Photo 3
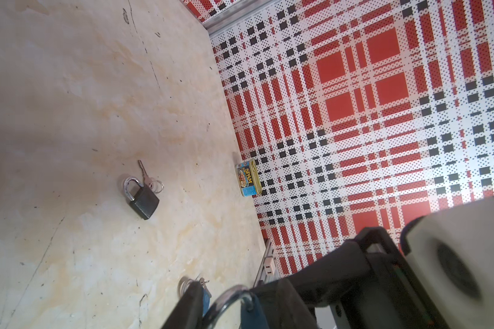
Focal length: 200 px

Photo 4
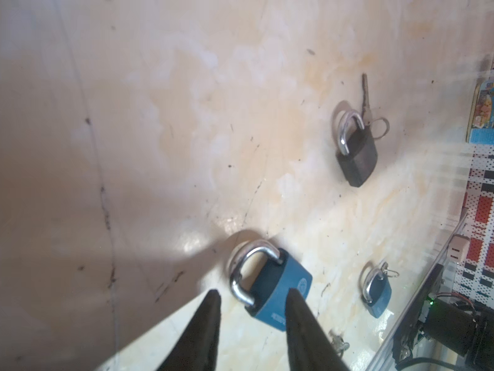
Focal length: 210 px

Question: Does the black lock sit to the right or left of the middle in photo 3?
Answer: Left

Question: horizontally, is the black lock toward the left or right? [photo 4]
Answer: Right

